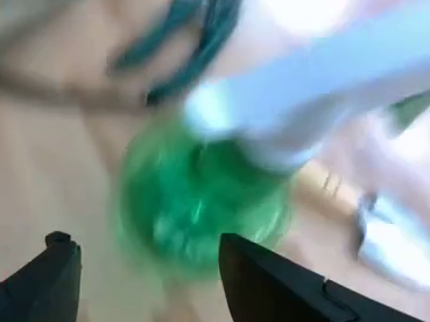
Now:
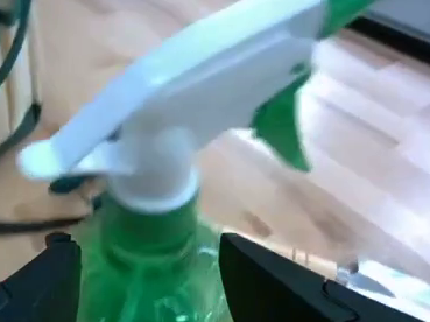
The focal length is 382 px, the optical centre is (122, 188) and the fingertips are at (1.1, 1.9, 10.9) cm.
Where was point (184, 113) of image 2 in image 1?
[358, 95]
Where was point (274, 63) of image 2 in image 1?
out of view
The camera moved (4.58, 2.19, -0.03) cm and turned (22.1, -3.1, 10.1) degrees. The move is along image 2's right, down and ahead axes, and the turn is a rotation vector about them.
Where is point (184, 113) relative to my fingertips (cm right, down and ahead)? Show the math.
Match in image 1: (358, 95)
Lens distortion: small
Corrected for the turn = (358, 95) rotated by (-22.1, 3.1, -10.1) degrees = (371, 201)
Disparity in x = 371 - 184 = 187 px
Pixels from centre = 371 - 122 = 249 px
Depth = (focal length × move right - pixels from centre × move ahead) / disparity = (382 × 4.58 - 249 × (-0.03)) / 187 = (1749.56 - (-7.47)) / 187 = 1757.03 / 187 = 9.4 cm
Right of the camera = (x - centre x) × depth / focal length = (184 - 122) × 9.4 / 382 = 1.5 cm
Down from the camera = (y - centre y) × depth / focal length = (113 - 188) × 9.4 / 382 = -1.8 cm
From the fingertips = (right, down, depth) - fingertips = (1.5, -1.8, 9.4) - (1.1, 1.9, 10.9) = (0.4, -3.7, -1.5) cm
If I closed now, would that point be between the fingertips? no
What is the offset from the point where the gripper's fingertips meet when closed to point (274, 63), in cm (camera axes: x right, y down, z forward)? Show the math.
Match in image 1: out of view, so can't triangulate
Depth ≈ 9.2 cm
Right of the camera = (x - centre x) × depth / focal length = (274 - 122) × 9.2 / 382 = 3.7 cm
Down from the camera = (y - centre y) × depth / focal length = (63 - 188) × 9.2 / 382 = -3.0 cm
From the fingertips = (right, down, depth) - fingertips = (3.7, -3.0, 9.2) - (1.1, 1.9, 10.9) = (2.6, -4.9, -1.7) cm
If I closed now, would that point be between the fingertips? no
